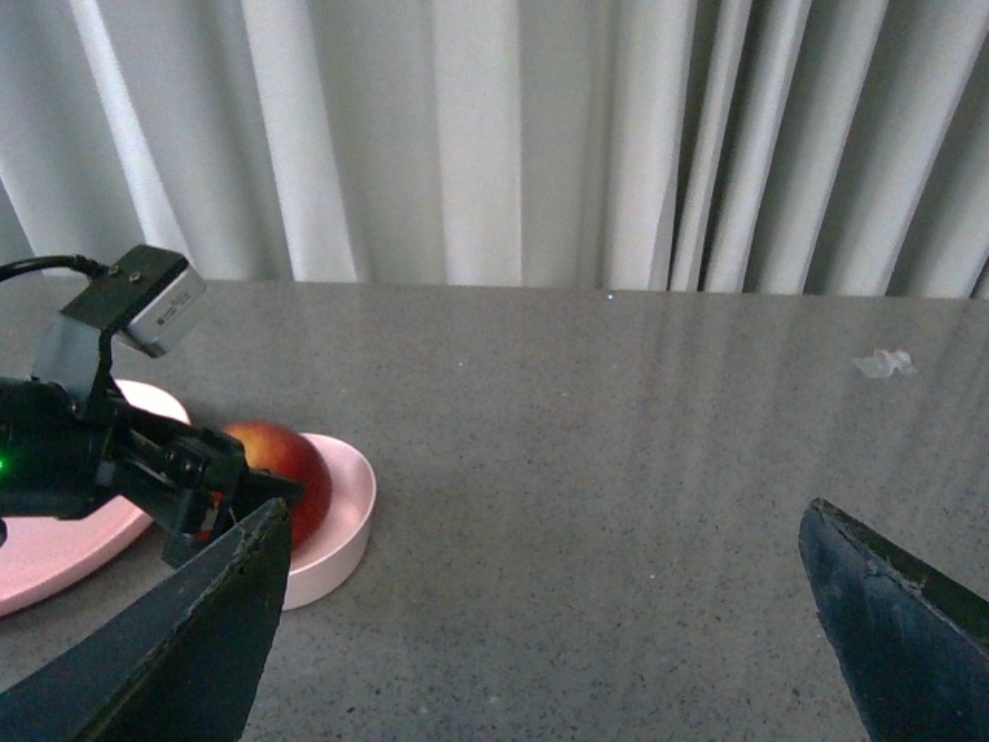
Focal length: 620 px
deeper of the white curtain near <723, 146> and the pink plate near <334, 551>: white curtain
